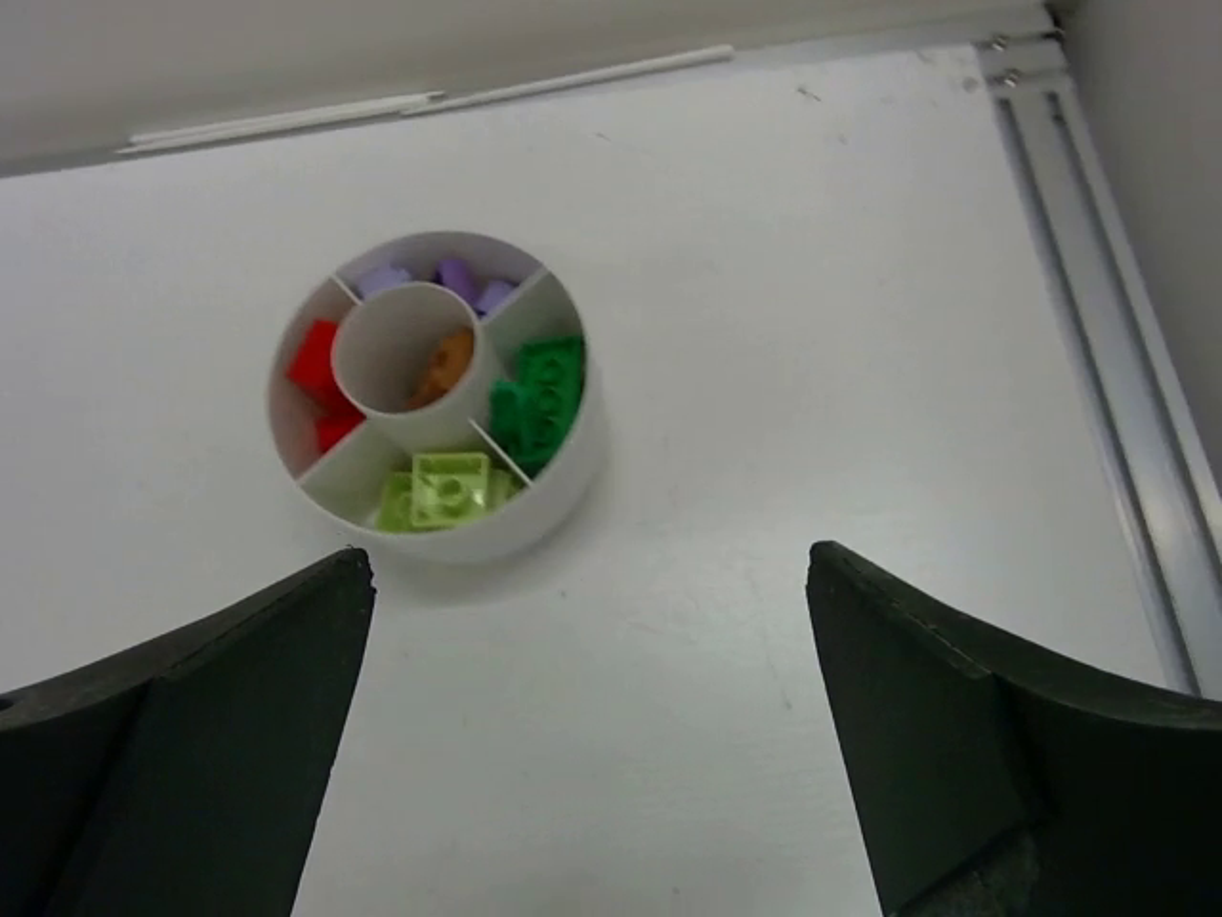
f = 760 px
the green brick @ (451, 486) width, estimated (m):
0.033
